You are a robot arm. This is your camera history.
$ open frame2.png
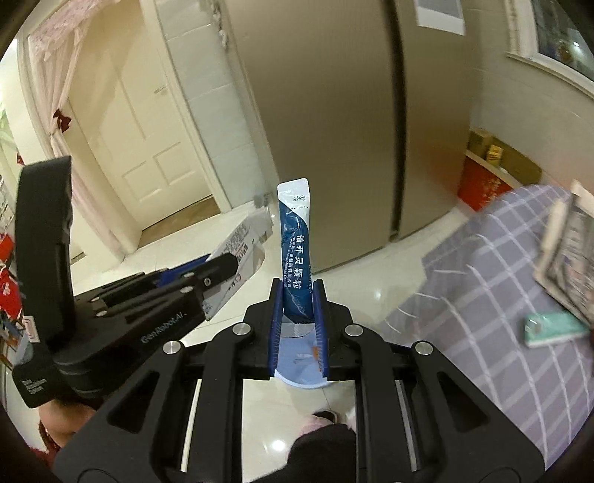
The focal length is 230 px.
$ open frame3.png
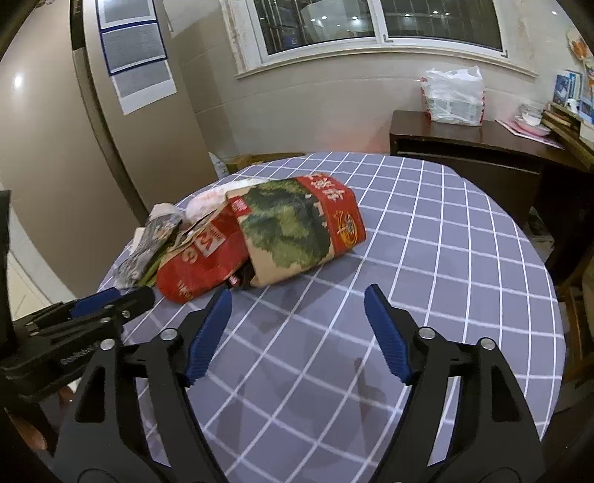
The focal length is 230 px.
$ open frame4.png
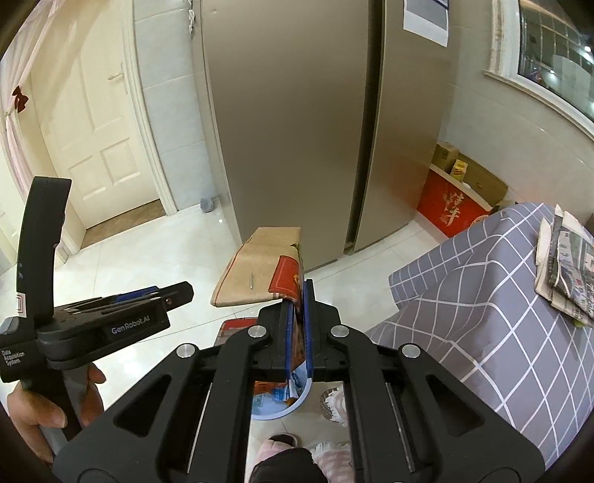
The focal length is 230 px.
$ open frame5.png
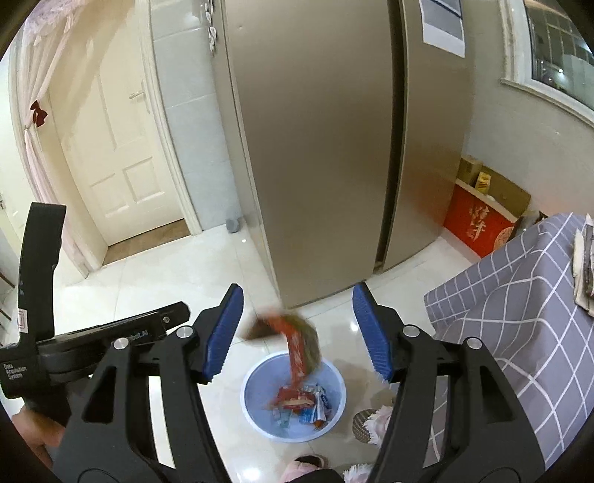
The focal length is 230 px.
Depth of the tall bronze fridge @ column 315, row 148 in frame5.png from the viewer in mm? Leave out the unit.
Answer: 534
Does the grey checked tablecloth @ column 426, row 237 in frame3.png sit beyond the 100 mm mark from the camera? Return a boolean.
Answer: True
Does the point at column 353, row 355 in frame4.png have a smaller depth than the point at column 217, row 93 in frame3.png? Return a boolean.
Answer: True
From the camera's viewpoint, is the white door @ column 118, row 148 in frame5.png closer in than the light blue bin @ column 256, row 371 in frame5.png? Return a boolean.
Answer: False
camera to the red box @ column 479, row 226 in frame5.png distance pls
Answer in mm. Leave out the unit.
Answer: 933
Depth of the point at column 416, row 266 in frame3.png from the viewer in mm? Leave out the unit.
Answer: 180
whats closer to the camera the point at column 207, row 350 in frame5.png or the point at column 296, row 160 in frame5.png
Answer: point at column 207, row 350 in frame5.png
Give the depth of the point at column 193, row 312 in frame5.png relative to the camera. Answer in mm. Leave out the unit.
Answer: 918
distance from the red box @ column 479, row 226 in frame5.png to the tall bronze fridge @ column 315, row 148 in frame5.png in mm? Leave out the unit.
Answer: 1013
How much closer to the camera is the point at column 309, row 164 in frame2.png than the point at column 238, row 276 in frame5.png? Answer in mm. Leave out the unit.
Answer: 412
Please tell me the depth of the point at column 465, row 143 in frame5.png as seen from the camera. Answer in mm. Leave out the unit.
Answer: 1039
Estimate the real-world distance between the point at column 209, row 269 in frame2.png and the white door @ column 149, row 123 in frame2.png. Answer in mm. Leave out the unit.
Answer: 1598
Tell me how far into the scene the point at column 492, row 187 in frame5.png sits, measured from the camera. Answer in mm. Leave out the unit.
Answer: 912
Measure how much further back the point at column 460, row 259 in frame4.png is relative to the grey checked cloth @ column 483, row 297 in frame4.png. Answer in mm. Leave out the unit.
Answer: 134
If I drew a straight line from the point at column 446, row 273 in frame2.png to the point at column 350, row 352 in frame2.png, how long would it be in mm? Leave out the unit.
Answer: 254
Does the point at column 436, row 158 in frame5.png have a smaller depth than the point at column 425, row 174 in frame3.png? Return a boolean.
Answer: False
